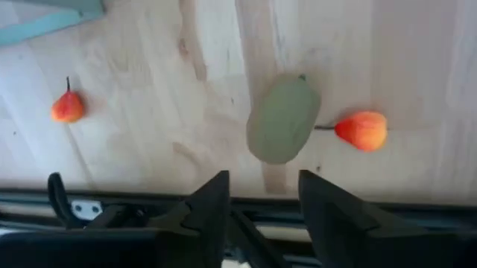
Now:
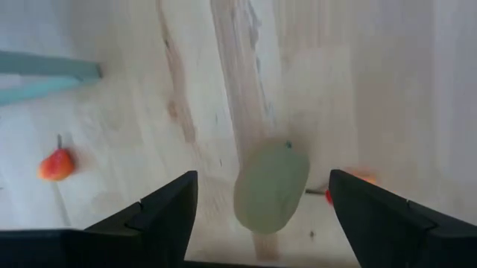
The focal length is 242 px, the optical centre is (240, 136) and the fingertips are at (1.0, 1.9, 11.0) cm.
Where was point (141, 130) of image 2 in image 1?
[151, 70]
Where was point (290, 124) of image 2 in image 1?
[304, 60]
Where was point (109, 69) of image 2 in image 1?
[113, 2]
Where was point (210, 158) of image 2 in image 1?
[222, 96]
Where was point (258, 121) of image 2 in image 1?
[270, 57]
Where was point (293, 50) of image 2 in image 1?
out of view
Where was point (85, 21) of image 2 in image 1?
out of view
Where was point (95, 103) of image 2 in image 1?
[101, 41]
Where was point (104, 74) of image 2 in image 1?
[108, 7]
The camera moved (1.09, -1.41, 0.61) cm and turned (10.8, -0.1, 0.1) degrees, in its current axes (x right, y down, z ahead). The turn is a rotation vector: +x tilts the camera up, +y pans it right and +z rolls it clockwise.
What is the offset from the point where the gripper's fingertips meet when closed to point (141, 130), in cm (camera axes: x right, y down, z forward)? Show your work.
In image 1: (151, 70)
Lens distortion: small
Corrected for the turn = (151, 70) rotated by (-10.8, 0.1, -0.1) degrees = (154, 117)
Shift in x = 154 − 141 = 13 px
Pixels from centre = 154 − 240 = -86 px
Depth = (focal length × move right − pixels from centre × move ahead) ÷ shift = (242 × 1.09 − (-86) × 0.61) ÷ 13 = (263.78 − (-52.46)) ÷ 13 = 316.24 ÷ 13 = 24.3 cm
Right of the camera = (x − centre x) × depth ÷ focal length = (141 − 240) × 24.3 ÷ 242 = -9.9 cm
Down from the camera = (y − centre y) × depth ÷ focal length = (130 − 136) × 24.3 ÷ 242 = -0.6 cm
From the fingertips = (right, down, depth) − fingertips = (-9.9, -0.6, 24.3) − (1.0, 1.9, 11.0) = (-10.9, -2.5, 13.3) cm
Between the fingers? no
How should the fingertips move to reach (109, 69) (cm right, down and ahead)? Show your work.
In image 1: (113, 2)
Lens distortion: small
Corrected for the turn = (113, 2) rotated by (-10.8, 0.1, -0.1) degrees = (123, 57)
Shift in x = 123 − 109 = 14 px
Pixels from centre = 123 − 240 = -117 px
Depth = (focal length × move right − pixels from centre × move ahead) ÷ shift = (242 × 1.09 − (-117) × 0.61) ÷ 14 = (263.78 − (-71.37)) ÷ 14 = 335.15 ÷ 14 = 23.9 cm
Right of the camera = (x − centre x) × depth ÷ focal length = (109 − 240) × 23.9 ÷ 242 = -12.9 cm
Down from the camera = (y − centre y) × depth ÷ focal length = (69 − 136) × 23.9 ÷ 242 = -6.6 cm
From the fingertips = (right, down, depth) − fingertips = (-12.9, -6.6, 23.9) − (1.0, 1.9, 11.0) = (-13.9, -8.5, 12.9) cm
Between the fingers? no
